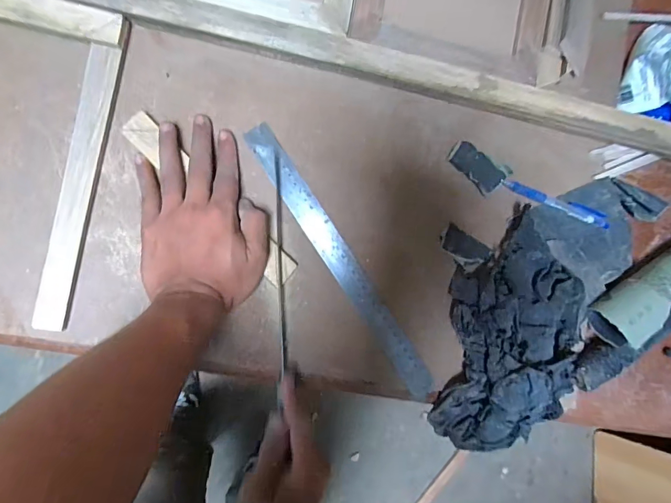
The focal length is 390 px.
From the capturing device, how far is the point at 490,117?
432 millimetres

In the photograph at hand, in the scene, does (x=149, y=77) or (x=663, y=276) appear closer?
(x=149, y=77)

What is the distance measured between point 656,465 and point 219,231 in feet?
5.20

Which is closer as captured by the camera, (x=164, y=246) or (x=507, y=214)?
(x=164, y=246)

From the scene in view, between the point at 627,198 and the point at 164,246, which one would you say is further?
the point at 627,198

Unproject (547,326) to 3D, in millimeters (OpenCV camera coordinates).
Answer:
(208, 73, 384)

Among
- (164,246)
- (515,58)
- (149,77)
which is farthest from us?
(515,58)

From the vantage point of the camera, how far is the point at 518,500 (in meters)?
1.24

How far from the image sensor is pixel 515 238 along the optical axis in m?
0.41

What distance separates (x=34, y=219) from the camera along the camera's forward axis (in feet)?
1.17

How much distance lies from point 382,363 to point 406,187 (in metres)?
0.19

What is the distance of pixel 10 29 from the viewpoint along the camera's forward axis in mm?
354

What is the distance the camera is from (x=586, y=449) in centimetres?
124.6

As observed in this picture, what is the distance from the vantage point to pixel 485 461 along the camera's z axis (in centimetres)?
120.5

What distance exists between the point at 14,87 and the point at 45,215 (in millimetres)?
121

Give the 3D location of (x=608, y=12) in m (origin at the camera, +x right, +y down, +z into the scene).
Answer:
(0.314, -0.275, 0.451)

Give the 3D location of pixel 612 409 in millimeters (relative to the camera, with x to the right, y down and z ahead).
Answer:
(330, 188, 466)

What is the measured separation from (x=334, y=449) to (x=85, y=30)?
3.905ft

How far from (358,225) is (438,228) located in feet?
0.29

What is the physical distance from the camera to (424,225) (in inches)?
16.53

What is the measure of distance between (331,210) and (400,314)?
0.431 feet

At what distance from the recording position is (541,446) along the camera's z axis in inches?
48.88

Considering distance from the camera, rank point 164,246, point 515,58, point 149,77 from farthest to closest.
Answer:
point 515,58
point 149,77
point 164,246
